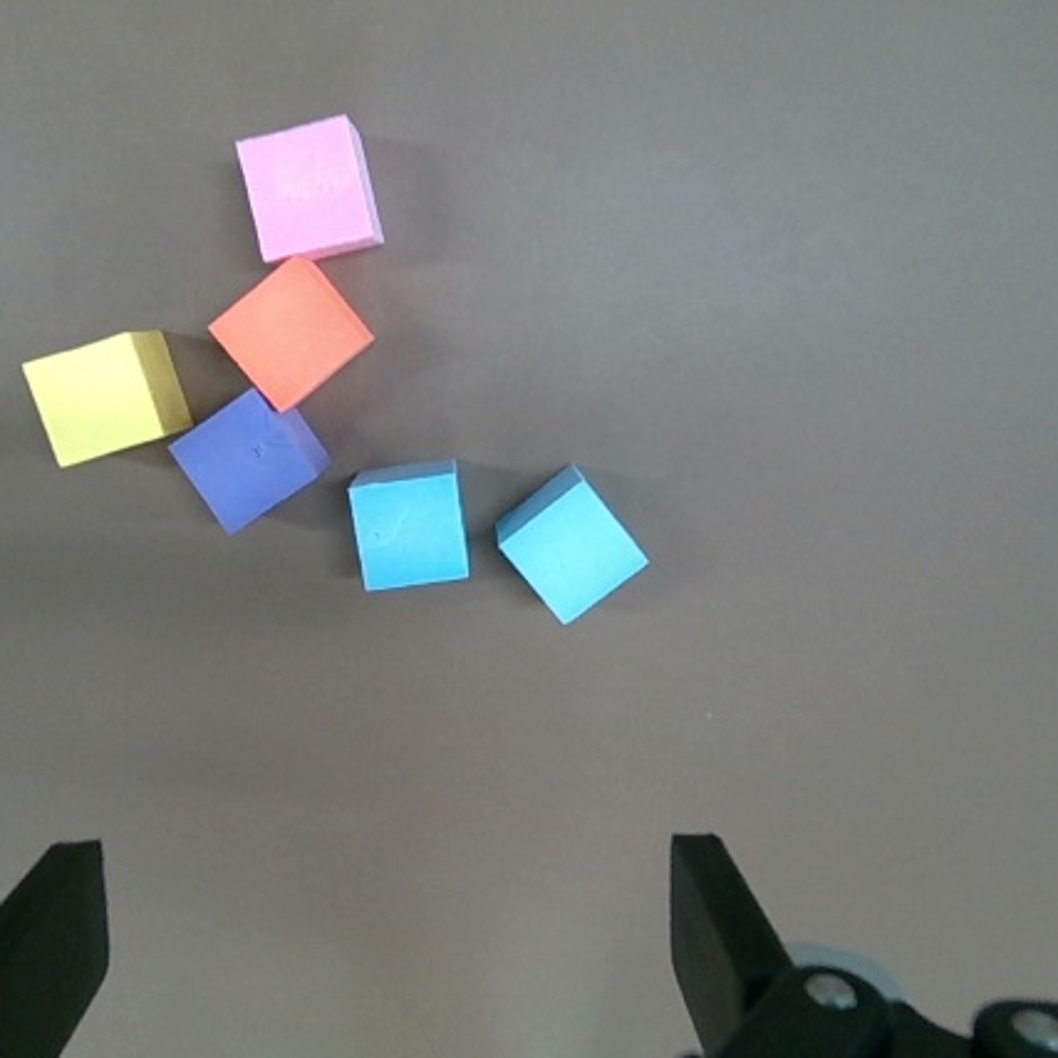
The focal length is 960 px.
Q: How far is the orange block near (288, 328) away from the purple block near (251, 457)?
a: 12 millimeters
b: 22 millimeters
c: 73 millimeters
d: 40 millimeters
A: c
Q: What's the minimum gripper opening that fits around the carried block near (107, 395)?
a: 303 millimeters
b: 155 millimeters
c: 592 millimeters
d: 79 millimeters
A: d
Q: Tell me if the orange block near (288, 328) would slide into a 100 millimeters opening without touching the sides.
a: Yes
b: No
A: a
